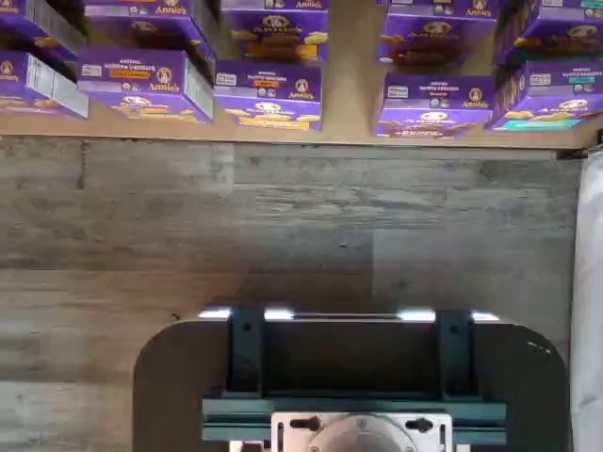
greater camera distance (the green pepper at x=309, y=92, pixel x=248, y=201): not visible
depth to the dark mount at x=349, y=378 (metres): 0.67
